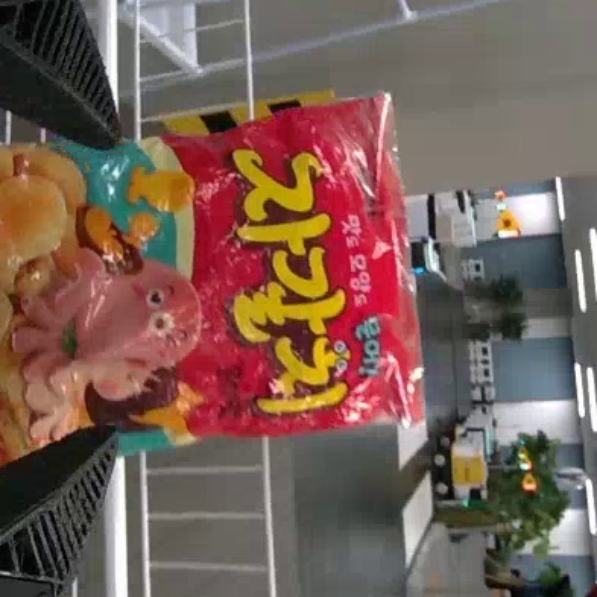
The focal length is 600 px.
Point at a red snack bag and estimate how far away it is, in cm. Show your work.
Location: (172, 290)
Edges: (130, 144), (168, 444)
Span in the image = sqrt((168 - 130)^2 + (444 - 144)^2) = 302 px
Actual span ≈ 13.8 cm
Distance = focal length * actual span / span in the image = 600 * 13.8 / 302 = 27.4 cm
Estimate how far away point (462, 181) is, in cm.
198.2
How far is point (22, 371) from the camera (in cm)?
24.2
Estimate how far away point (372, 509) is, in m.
4.72
